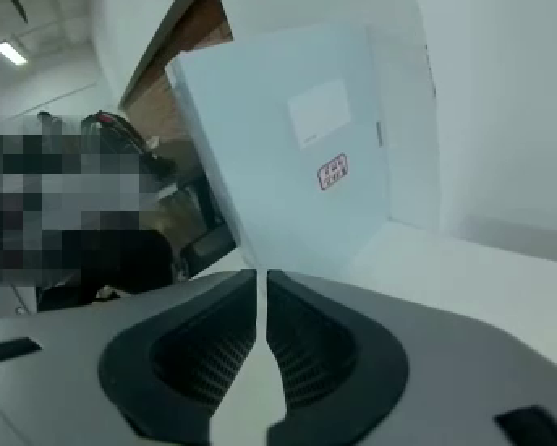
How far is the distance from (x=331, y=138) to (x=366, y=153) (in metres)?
0.080

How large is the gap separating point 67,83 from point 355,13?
5958 mm

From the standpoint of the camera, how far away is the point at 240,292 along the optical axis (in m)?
0.106

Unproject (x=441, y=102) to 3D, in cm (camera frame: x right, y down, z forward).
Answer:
(20.7, -13.6, 24.7)

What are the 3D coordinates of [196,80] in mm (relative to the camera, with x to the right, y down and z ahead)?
(-63, -105, 157)

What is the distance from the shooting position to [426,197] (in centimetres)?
33.9

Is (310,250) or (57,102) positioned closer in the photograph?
(310,250)

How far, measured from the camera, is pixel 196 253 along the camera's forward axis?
0.585 meters

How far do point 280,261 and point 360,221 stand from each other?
0.476 feet

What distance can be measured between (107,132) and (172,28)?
25.07 inches

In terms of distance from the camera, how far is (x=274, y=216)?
25.1cm

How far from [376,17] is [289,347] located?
340mm

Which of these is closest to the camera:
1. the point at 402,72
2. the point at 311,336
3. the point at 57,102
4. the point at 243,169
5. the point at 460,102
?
the point at 311,336

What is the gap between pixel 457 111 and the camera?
0.928 feet

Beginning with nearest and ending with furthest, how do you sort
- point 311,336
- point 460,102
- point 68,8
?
1. point 311,336
2. point 460,102
3. point 68,8

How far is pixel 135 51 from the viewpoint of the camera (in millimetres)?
1252

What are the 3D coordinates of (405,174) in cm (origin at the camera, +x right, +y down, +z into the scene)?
(19.2, -6.5, 34.2)

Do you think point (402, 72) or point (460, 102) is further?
point (460, 102)

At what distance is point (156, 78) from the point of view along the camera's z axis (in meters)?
1.635

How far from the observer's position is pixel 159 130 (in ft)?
8.015

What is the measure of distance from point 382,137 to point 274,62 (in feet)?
0.715

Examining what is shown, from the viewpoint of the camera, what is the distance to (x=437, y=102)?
0.794 ft

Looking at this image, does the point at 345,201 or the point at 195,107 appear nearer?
the point at 195,107
